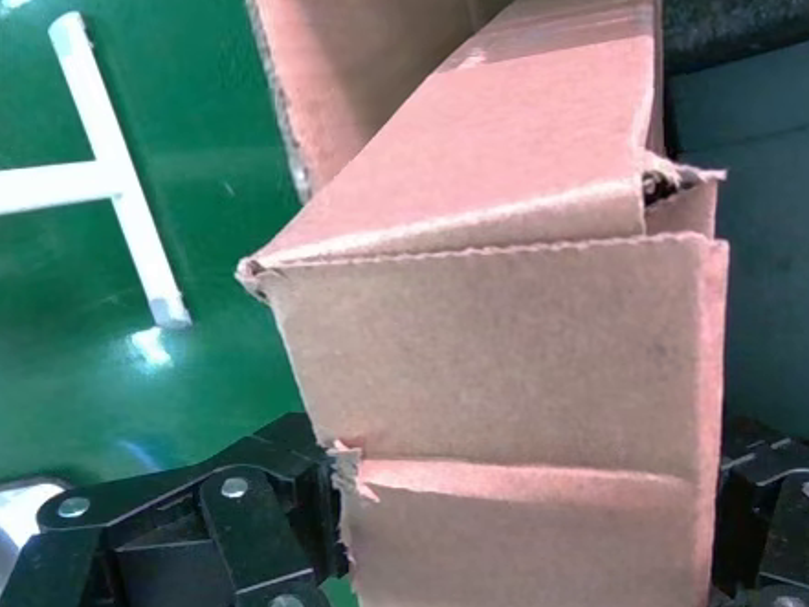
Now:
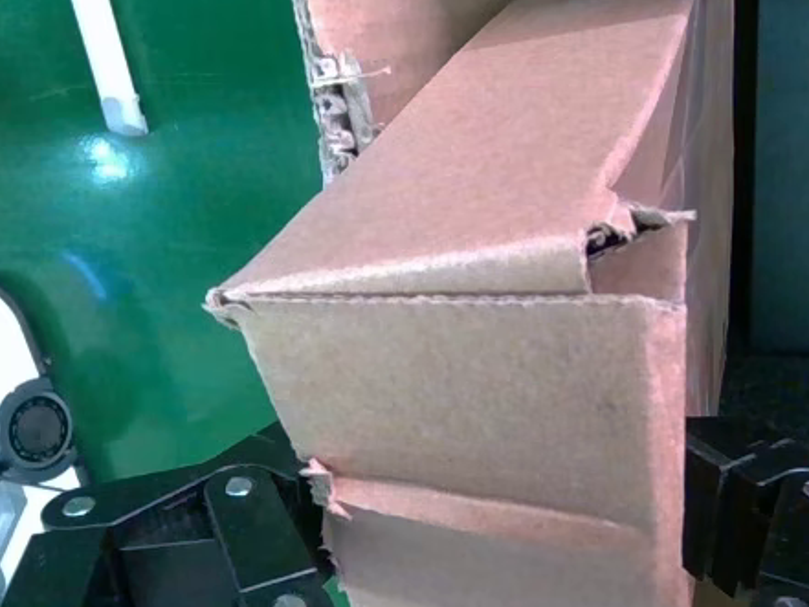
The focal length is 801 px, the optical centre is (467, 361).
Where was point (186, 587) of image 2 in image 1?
on the gripper
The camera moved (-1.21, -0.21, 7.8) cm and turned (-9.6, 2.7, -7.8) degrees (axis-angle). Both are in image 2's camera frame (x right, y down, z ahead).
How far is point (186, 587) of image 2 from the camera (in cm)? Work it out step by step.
Match in image 1: it moves with the camera, so can't triangulate
Estimated depth ≈ 12.0 cm
